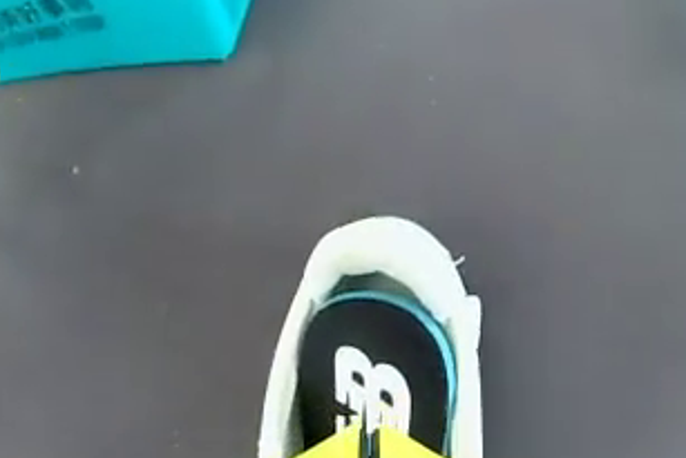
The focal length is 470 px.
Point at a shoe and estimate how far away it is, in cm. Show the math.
Location: (376, 351)
Opposite edges: (278, 344), (477, 344)
Apparent size = 477 - 278 = 199 px
Actual size ~ 6.9 cm
Depth = focal length * actual size / apparent size = 470 * 6.9 / 199 = 16.3 cm
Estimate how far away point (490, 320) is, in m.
0.247
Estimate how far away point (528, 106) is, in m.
0.279
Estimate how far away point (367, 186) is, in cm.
26.9
